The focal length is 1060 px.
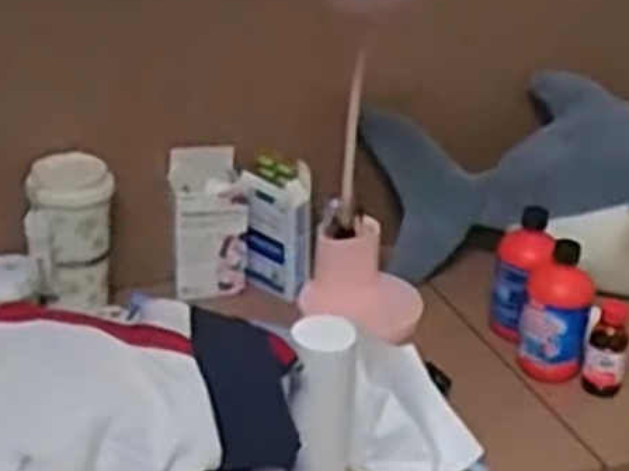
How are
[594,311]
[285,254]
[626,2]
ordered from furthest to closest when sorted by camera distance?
[626,2]
[285,254]
[594,311]

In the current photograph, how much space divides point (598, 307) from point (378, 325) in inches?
10.59

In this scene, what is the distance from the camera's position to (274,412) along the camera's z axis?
81.1cm

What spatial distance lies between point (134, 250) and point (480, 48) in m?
0.720

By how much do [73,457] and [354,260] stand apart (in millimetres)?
554

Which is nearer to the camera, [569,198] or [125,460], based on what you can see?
[125,460]

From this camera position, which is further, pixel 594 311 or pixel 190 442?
pixel 594 311

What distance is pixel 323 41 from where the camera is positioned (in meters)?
1.448

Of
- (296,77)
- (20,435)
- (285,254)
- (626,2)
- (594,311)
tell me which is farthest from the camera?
(626,2)

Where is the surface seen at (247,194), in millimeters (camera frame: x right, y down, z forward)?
(-75, -47, 1228)

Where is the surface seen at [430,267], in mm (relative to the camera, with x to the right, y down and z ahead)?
(144, 39, 1308)

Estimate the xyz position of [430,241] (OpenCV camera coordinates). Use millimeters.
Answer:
(144, 8, 1304)

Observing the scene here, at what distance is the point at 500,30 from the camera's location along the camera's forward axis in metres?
1.722

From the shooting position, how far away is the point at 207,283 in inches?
49.47

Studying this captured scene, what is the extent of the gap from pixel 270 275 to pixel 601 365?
0.403m

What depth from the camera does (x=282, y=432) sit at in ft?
2.708

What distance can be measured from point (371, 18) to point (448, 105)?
0.727 m

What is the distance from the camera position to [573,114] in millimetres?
1302

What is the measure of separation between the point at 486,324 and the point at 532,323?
0.157 m

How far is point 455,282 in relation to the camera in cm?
129.7

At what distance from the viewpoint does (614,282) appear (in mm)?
1213

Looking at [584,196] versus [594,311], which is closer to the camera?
[594,311]

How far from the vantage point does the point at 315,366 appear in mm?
922
